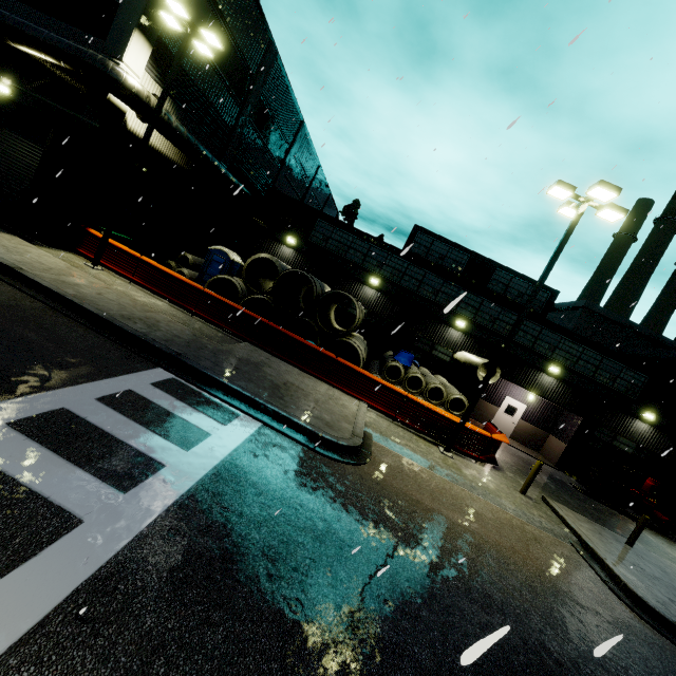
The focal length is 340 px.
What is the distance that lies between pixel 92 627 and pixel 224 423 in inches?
171

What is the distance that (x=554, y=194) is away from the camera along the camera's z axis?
1171 cm

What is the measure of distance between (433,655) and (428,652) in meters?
0.07

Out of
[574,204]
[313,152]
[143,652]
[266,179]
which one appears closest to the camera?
[143,652]

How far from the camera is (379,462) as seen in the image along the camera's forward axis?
905 cm

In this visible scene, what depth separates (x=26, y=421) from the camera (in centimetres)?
461

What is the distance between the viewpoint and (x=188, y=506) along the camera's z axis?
14.9ft

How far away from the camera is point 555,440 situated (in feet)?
71.6

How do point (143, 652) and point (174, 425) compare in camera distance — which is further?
point (174, 425)

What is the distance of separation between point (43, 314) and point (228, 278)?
341 inches

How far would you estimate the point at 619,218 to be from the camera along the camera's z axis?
11.2 meters

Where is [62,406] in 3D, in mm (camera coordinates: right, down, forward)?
(-4271, 1057, 5246)

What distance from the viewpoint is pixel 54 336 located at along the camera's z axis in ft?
23.5

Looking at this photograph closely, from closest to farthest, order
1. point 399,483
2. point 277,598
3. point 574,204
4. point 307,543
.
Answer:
point 277,598
point 307,543
point 399,483
point 574,204

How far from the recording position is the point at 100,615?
295 centimetres

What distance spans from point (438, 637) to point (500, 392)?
2077cm

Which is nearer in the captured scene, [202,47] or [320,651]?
[320,651]

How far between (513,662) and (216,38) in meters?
18.7

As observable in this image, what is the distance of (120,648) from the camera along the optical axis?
2.80m

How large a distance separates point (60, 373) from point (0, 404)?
140cm

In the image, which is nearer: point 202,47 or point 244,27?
point 202,47

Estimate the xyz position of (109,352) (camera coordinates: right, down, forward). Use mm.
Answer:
(-5191, 324, 7672)

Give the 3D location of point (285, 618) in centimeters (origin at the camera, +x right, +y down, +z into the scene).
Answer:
(-57, 308, 371)
